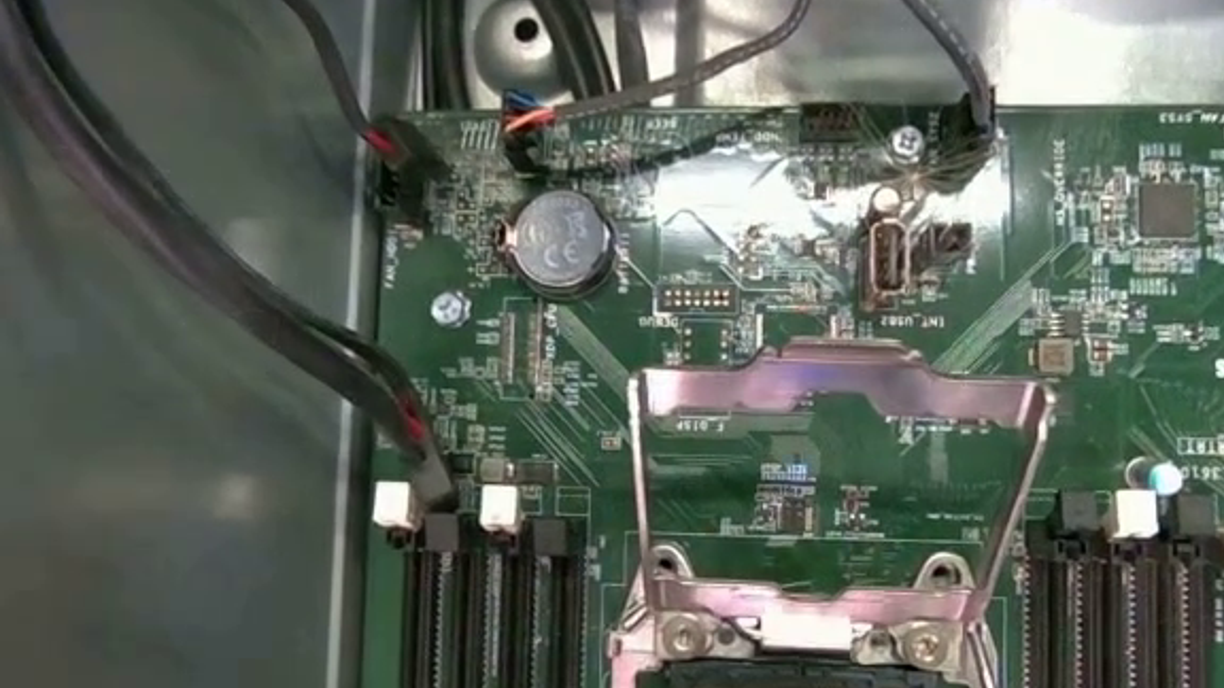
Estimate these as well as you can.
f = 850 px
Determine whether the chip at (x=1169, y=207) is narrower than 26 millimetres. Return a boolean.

True

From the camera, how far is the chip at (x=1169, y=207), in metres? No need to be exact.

0.17 metres

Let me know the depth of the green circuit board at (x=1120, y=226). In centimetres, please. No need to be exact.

17 centimetres

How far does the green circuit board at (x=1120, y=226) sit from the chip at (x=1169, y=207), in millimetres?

10 millimetres

